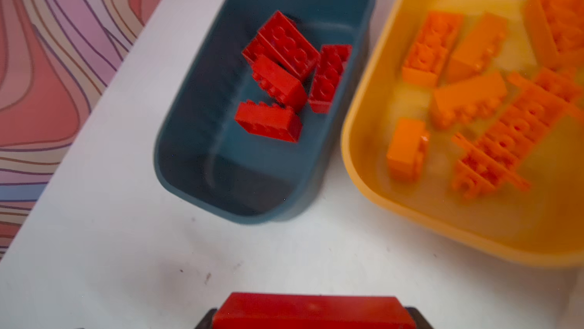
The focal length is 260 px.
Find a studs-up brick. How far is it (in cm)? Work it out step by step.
Position in the image: (430, 50)
Edges: (415, 84), (446, 12)
Size in pixels = √((446 − 415)² + (84 − 12)²) = 78 px
Physical size ≈ 7.0 cm
Depth = focal length × physical size ÷ size in pixels = 260 × 7.0 ÷ 78 = 23.3 cm
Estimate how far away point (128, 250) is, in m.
0.31
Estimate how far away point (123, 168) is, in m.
0.35
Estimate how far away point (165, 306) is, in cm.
27.2
